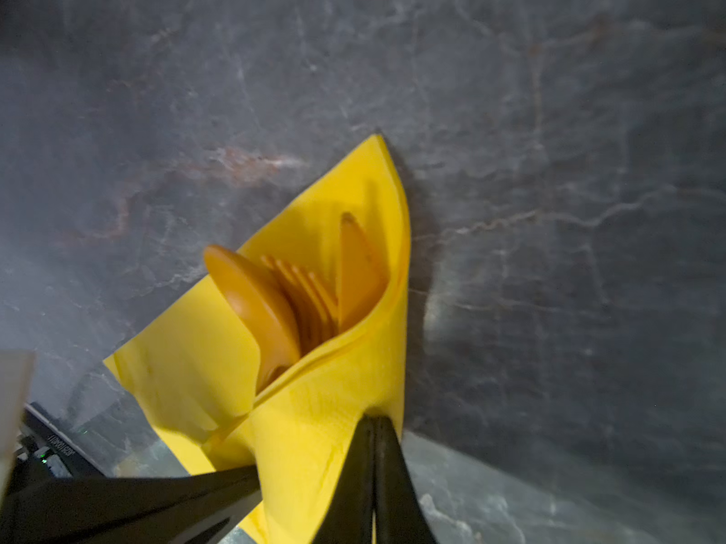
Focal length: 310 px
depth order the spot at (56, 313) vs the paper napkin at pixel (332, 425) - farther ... The spot at (56, 313)
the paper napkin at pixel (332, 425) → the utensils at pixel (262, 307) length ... 1.6 inches
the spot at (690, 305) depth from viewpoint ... 2.2 inches
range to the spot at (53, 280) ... 7.9 inches
